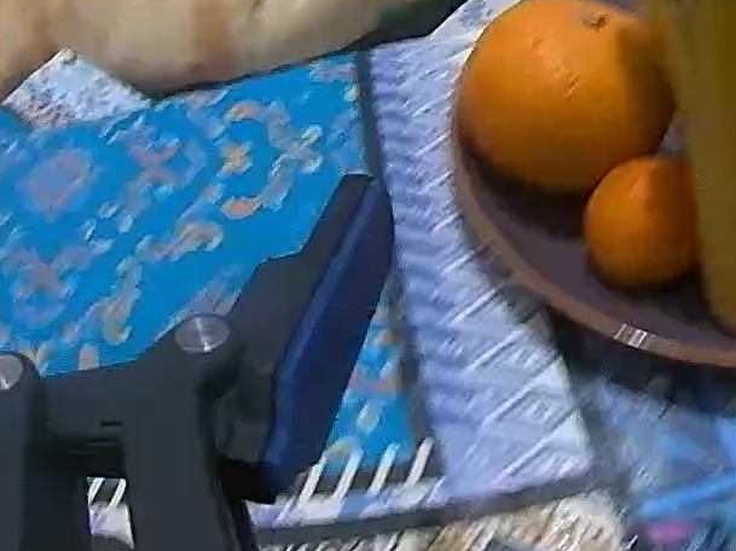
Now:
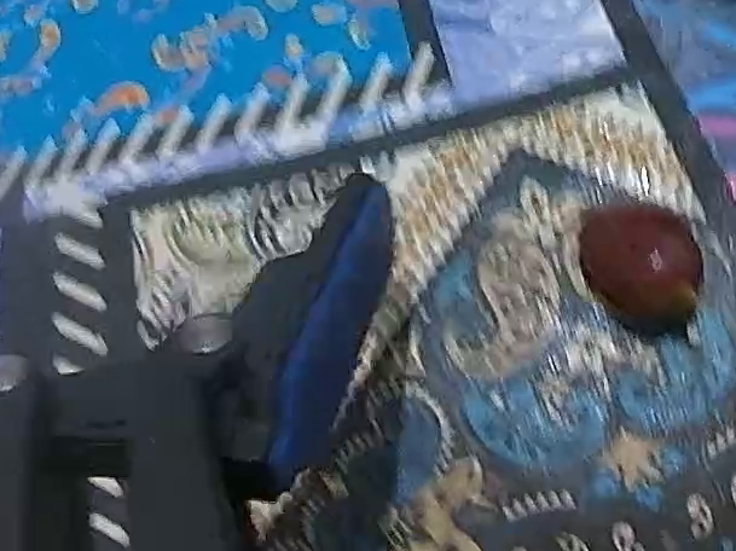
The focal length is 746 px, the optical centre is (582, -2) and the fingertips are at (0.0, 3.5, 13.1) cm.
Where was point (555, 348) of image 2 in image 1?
out of view
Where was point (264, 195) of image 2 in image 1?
out of view
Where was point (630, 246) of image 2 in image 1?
out of view
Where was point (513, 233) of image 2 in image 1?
out of view
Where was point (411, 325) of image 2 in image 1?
out of view
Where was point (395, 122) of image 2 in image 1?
[398, 506]
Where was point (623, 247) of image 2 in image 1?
out of view
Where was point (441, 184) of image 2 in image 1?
out of view
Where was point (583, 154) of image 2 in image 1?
[551, 549]
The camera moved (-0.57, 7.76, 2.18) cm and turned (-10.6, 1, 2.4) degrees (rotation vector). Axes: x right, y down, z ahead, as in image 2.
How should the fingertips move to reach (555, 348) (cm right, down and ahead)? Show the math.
Match in image 1: out of view, so can't triangulate
Depth ≈ 12.3 cm
Right of the camera ≈ -0.5 cm
Down from the camera ≈ 6.3 cm
From the fingertips = (right, down, depth) - fingertips = (-0.5, 6.3, 12.3) - (0.0, 3.5, 13.1) = (-0.5, 2.8, -0.8) cm
Between the fingers? no
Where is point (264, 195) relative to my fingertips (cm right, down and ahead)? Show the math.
Match in image 1: out of view, so can't triangulate
Depth ≈ 14.3 cm
Right of the camera ≈ -6.7 cm
Down from the camera ≈ 4.2 cm
From the fingertips = (right, down, depth) - fingertips = (-6.7, 4.2, 14.3) - (0.0, 3.5, 13.1) = (-6.7, 0.7, 1.2) cm
Between the fingers? no
